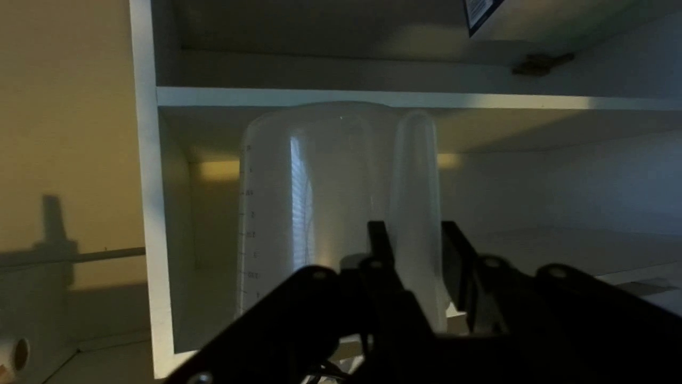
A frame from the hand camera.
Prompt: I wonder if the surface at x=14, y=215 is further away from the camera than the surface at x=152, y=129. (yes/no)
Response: yes

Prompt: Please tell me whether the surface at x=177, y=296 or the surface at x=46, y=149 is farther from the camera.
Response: surface at x=46, y=149

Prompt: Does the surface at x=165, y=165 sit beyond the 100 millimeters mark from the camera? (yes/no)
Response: yes

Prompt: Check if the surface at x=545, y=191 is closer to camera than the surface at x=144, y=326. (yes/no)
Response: no

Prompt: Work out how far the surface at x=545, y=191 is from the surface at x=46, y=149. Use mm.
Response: 929

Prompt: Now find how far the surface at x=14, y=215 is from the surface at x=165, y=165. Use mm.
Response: 465

